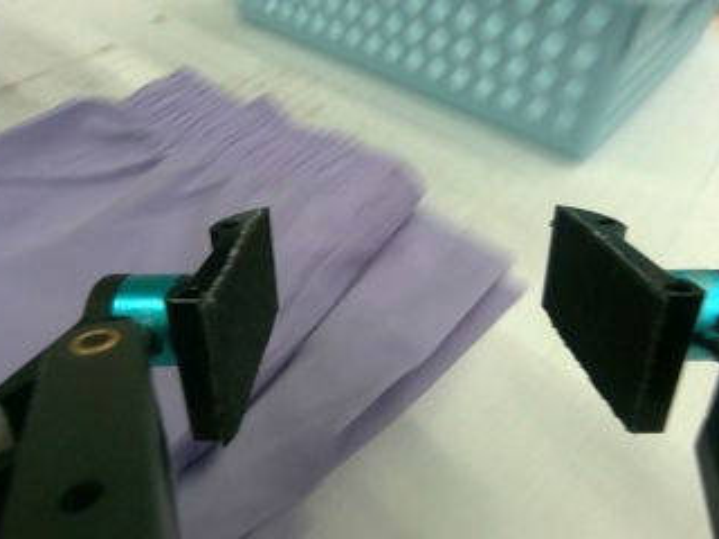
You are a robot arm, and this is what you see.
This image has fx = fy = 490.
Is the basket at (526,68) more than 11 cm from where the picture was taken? yes
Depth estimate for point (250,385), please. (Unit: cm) 9.2 cm
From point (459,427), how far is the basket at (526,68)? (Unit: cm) 16.7 cm
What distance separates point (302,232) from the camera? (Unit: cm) 17.5 cm
